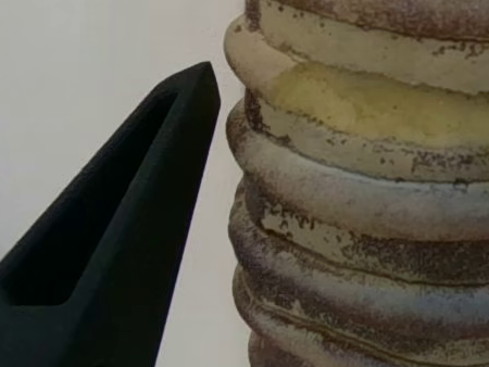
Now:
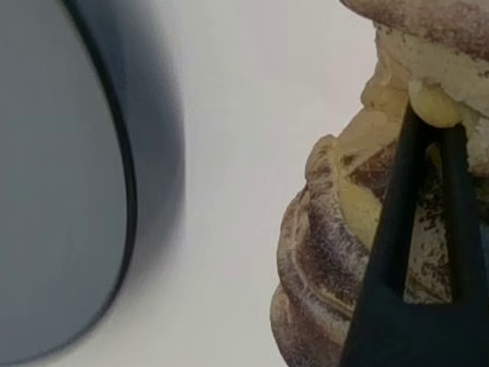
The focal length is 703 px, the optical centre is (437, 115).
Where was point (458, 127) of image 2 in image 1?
moved
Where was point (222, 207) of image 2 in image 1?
out of view
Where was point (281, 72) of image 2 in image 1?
out of view
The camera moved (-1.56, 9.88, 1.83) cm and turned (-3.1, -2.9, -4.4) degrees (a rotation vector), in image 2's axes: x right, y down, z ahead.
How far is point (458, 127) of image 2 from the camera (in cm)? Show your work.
Match in image 1: it moved, so can't triangulate
Estimated depth ~ 10.4 cm
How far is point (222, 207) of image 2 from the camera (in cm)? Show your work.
Match in image 1: out of view, so can't triangulate
Estimated depth ~ 22.5 cm
